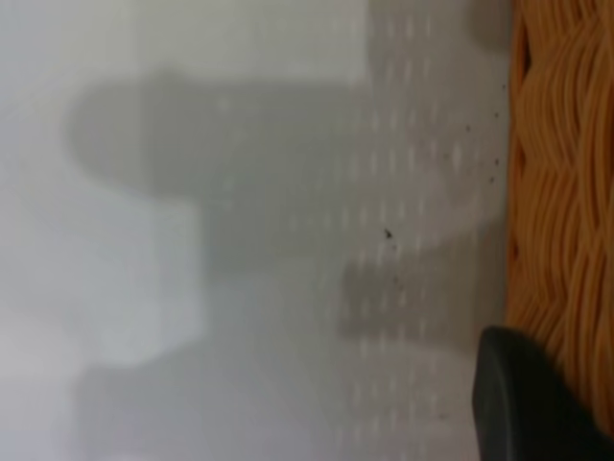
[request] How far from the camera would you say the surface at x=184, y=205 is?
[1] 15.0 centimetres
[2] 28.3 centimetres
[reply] [1]
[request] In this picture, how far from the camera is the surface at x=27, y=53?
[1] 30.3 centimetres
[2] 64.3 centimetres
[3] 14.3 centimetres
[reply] [3]
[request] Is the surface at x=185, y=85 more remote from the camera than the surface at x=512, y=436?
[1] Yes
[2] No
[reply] [1]
